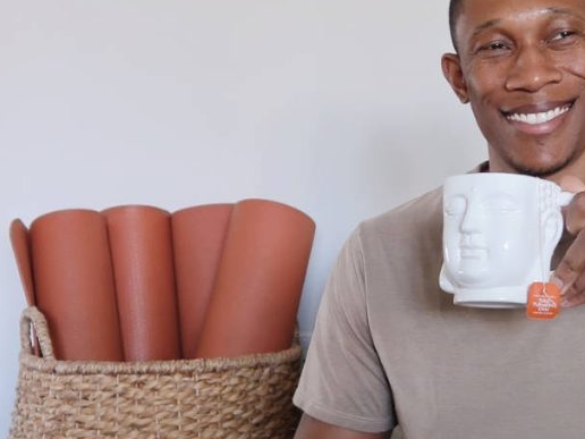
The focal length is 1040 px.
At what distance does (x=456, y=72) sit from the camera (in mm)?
1332

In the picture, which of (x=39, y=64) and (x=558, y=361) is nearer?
(x=558, y=361)

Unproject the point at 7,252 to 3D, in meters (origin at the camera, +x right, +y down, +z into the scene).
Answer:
(-0.64, 0.07, 2.37)

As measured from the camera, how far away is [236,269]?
6.29 feet

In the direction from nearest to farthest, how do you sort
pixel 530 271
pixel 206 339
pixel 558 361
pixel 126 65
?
pixel 530 271 → pixel 558 361 → pixel 206 339 → pixel 126 65

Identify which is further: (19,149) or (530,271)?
(19,149)

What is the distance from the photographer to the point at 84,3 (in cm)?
233

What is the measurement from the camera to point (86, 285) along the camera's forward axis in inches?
77.8

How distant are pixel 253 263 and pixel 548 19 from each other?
86 cm

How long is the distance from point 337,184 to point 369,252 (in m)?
0.92

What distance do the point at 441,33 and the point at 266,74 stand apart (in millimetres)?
380

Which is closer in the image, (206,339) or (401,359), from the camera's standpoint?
(401,359)

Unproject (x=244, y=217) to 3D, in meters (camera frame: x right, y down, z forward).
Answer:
(-0.09, 0.00, 1.93)

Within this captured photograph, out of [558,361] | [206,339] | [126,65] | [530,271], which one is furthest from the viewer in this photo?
[126,65]

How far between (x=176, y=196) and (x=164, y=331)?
38 centimetres

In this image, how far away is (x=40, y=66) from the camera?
7.71 feet

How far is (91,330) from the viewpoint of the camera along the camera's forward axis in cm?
196

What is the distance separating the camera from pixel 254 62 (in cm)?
225

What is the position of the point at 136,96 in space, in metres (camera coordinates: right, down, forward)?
(-0.34, -0.27, 2.31)

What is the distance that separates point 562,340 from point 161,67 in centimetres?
138

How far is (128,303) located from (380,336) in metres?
0.87

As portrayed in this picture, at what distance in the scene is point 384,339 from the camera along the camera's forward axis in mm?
1241

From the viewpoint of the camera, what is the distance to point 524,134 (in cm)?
119
